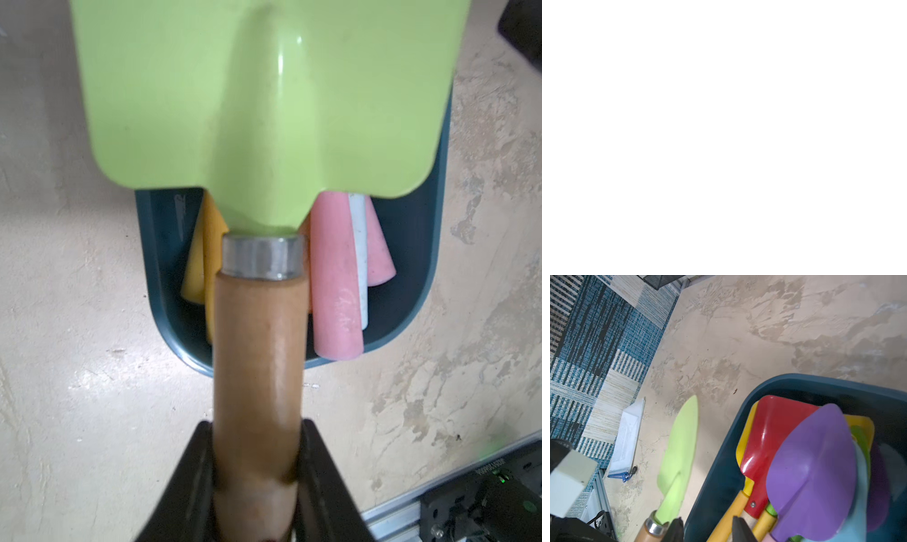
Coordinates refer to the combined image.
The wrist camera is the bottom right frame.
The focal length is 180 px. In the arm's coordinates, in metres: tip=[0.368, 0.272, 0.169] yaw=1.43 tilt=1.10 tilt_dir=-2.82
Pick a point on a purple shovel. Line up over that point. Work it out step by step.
Purple shovel: pixel (811, 474)
Spot straight below the gripper: (774, 527)
Gap right in the image ≈ 0.039 m
Gap up in the image ≈ 0.037 m
Image right, in the arm's axes = (cos(yaw), sin(yaw)) = (cos(1.43), sin(1.43)) = (0.140, 0.990)
Image up, in the arm's axes = (-sin(yaw), cos(yaw)) = (-0.990, 0.140)
Move = gap right × image right + gap up × image up = 0.039 × (0.140, 0.990) + 0.037 × (-0.990, 0.140) = (-0.031, 0.044) m
Goal = tip + move = (0.368, 0.272) + (-0.031, 0.044) = (0.337, 0.316) m
Distance to move = √((-0.031)² + 0.044²) = 0.054 m
Already lined up (within 0.02 m)? 0.054 ≥ 0.02, so no
